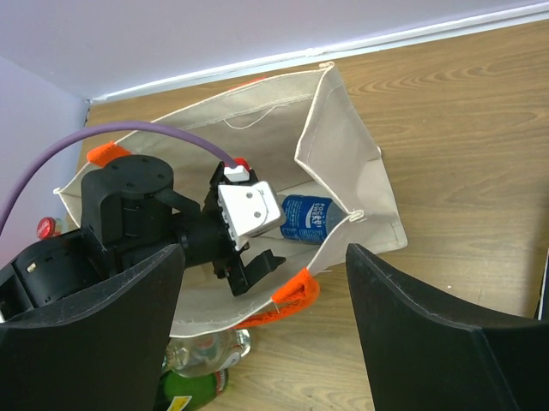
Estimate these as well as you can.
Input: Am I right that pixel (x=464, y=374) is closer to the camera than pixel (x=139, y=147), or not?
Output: yes
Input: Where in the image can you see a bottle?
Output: (x=307, y=218)
